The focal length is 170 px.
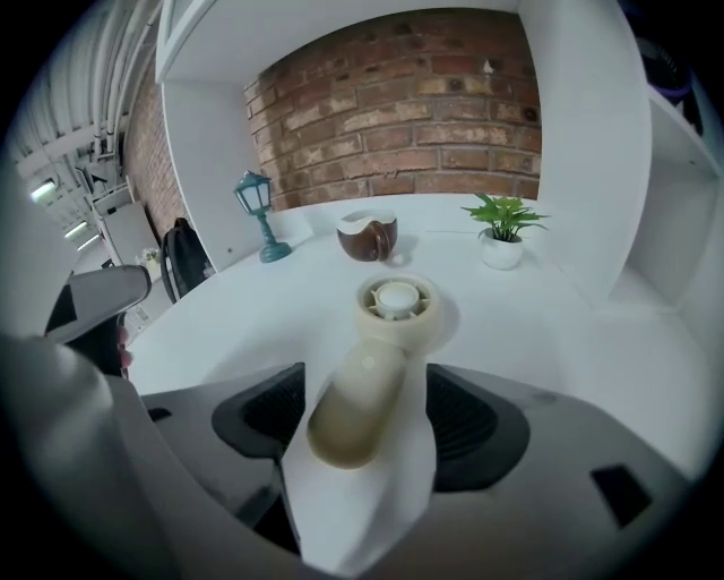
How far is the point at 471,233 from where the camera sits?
32.5cm

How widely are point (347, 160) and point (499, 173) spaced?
0.39 metres

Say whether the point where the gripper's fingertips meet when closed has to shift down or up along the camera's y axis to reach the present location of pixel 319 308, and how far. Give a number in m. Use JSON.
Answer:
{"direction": "up", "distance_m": 0.025}

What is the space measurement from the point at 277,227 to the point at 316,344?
500 mm

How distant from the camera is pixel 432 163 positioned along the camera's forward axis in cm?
35.1

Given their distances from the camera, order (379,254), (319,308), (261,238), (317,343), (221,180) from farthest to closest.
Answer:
(261,238) > (221,180) > (379,254) > (319,308) > (317,343)

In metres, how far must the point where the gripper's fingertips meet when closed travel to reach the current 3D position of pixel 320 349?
0.06

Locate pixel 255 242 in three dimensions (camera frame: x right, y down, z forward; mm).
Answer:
(-327, -128, 460)

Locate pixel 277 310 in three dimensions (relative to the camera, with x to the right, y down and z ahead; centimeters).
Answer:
(-11.1, 3.3, 20.8)

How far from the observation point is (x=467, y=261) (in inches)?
9.53

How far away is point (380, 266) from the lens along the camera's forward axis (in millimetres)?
262

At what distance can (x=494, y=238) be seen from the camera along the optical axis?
200mm

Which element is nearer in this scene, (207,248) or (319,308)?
(319,308)

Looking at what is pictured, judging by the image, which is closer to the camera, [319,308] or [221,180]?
[319,308]

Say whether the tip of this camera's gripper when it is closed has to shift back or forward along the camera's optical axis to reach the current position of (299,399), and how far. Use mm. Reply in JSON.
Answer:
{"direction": "back", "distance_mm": 25}

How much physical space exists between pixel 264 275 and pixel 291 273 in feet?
0.21

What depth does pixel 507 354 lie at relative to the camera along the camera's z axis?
0.12m

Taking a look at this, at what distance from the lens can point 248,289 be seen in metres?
0.27

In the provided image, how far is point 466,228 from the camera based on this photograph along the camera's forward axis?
33.0cm

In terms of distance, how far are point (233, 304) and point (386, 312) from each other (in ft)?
0.82

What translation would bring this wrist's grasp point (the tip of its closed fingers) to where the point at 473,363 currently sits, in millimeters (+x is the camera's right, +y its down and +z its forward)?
(95, 10, 11)

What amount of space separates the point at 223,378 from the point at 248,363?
0.04m

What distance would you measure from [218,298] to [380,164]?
1.567ft

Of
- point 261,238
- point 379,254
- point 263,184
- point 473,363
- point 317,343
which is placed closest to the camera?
point 473,363

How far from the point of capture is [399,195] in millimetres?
355

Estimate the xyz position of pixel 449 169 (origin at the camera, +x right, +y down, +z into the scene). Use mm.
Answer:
(209, -282, 344)
